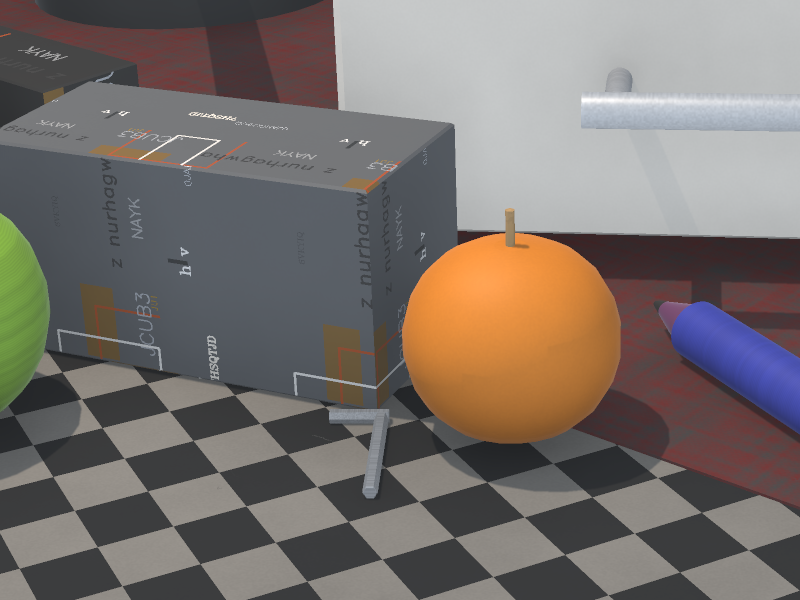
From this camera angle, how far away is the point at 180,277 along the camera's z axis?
1.731 feet

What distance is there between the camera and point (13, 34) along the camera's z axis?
0.753 m

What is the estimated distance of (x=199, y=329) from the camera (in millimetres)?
532

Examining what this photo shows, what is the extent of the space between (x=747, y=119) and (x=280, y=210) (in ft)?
0.459

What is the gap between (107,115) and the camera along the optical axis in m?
0.555

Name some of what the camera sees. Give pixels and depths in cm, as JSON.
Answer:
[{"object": "hex key", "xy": [376, 441], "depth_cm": 49.6}]

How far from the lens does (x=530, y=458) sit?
19.35 inches

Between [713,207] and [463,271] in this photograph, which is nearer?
[463,271]

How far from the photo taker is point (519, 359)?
1.527ft

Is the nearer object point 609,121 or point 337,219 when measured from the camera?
point 337,219

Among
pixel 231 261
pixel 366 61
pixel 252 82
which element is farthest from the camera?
pixel 252 82

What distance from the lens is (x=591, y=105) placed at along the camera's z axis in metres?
0.534

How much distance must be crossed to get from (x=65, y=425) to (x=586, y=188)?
0.601 feet

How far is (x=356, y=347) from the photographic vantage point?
51.1cm

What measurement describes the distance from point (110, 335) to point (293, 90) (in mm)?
267

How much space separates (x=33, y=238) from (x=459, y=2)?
0.492 feet

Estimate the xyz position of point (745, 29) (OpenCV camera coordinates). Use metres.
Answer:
(0.106, -0.083, 0.553)

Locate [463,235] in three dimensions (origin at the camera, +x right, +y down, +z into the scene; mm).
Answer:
(22, -23, 634)
